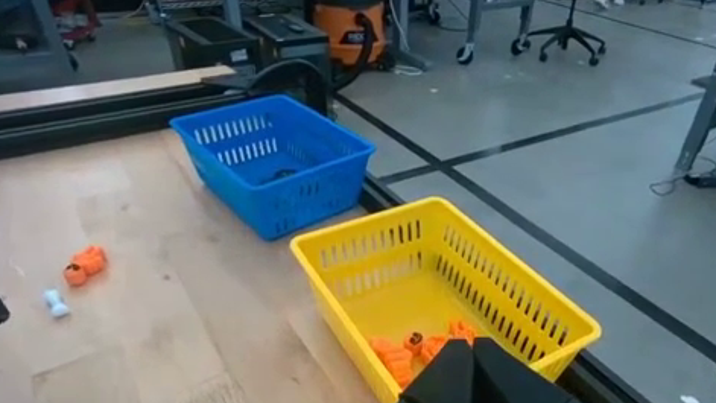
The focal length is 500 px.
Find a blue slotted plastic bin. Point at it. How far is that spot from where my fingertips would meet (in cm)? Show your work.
Where the fingertips would meet: pixel (467, 356), depth ≈ 10.9 cm
Blue slotted plastic bin: pixel (272, 157), depth ≈ 48.8 cm
Forward = object depth - fingertip depth = 48.8 - 10.9 = 37.9 cm
Right of the fingertips ≈ -15.5 cm
Down from the fingertips ≈ -13.2 cm
Straight-line distance = √(forward² + right² + down²) = √(37.9² + (-15.5)² + (-13.2)²) = 43.0 cm
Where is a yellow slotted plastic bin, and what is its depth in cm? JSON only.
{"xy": [516, 294], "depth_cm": 29.6}
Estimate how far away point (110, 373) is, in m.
0.286
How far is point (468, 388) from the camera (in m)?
0.078
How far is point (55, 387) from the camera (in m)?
0.277
